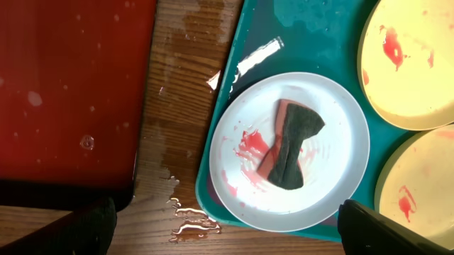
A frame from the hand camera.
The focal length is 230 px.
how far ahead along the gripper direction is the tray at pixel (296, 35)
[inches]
Around 7.8 inches forward.
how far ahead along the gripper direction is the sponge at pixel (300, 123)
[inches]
Around 6.1 inches forward.
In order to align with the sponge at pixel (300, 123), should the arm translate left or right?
For the sponge at pixel (300, 123), it's right.
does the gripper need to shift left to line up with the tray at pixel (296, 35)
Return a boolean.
false
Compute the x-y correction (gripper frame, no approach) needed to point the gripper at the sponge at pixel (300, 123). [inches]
You'd move 3.1 inches right and 1.3 inches down.
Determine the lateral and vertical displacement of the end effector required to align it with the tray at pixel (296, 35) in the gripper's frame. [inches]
Move the gripper 3.0 inches right and 2.1 inches up.
